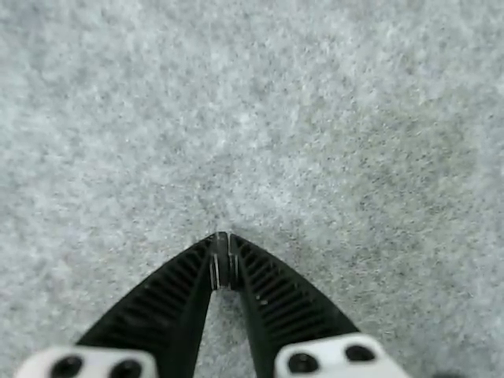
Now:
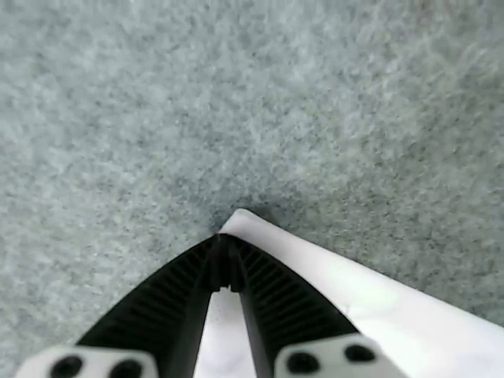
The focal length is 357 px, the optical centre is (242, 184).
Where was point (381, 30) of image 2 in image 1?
out of view
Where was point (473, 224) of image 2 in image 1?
out of view
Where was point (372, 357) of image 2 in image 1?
on the gripper
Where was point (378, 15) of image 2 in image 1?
out of view
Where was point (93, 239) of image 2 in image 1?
hidden
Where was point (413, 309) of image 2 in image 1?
out of view
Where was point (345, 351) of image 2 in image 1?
on the gripper
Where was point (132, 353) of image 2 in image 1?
on the gripper
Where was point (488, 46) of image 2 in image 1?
out of view
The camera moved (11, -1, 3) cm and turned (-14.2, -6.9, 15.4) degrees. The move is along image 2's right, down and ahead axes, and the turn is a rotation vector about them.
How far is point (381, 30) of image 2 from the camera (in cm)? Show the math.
Same point in image 1: out of view, so can't triangulate
Depth by eye ≈ 9.2 cm
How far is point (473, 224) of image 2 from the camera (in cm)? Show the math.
Same point in image 1: out of view, so can't triangulate
Depth by eye ≈ 11.7 cm
